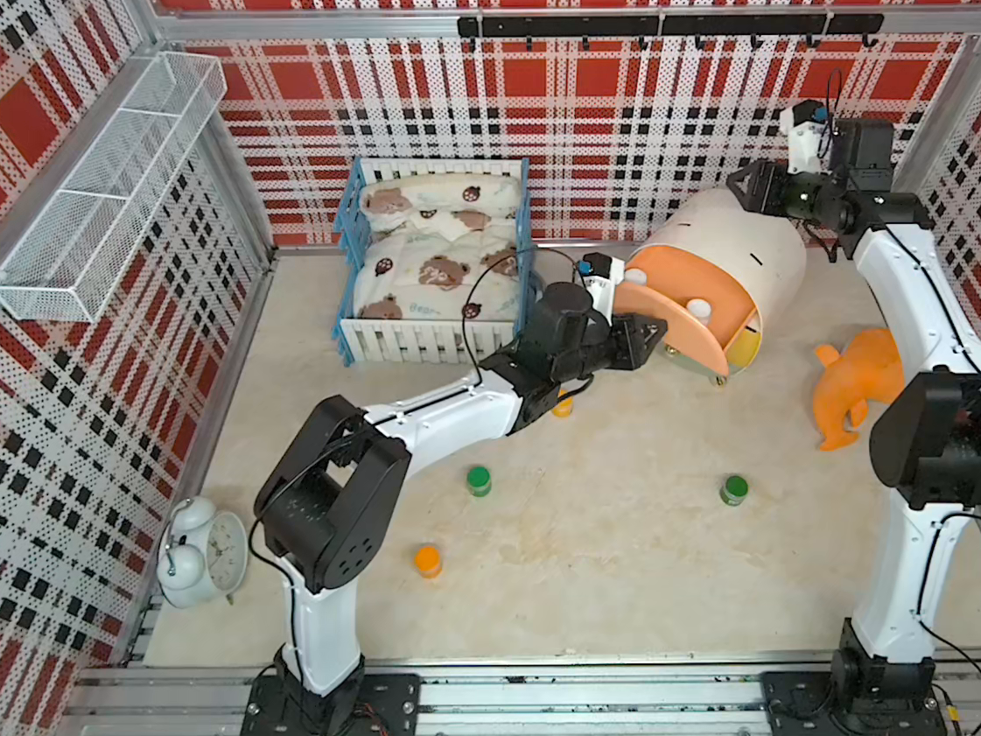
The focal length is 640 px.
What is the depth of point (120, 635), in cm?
85.0
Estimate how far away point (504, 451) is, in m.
0.970
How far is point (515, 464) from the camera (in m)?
0.955
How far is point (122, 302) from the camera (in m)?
0.868
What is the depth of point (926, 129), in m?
1.056
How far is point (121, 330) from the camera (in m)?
0.864
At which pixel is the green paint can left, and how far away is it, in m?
(478, 480), 0.902 m
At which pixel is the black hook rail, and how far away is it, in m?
(471, 29), 0.897 m
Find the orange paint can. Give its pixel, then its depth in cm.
(429, 564), 83.2 cm
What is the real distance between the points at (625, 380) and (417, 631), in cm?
47.7
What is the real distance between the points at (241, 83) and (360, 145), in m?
0.205
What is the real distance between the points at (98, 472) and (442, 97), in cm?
71.9
